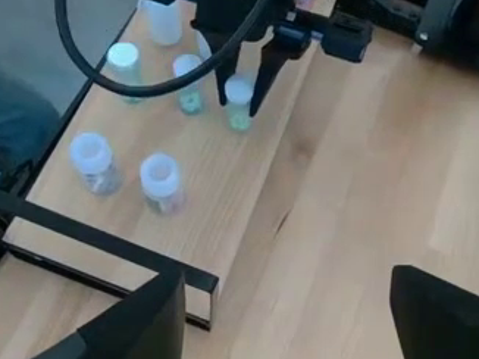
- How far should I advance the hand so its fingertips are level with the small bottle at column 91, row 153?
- Around 285 mm
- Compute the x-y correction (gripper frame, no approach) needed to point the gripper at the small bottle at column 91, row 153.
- 142 mm to the left and 36 mm down
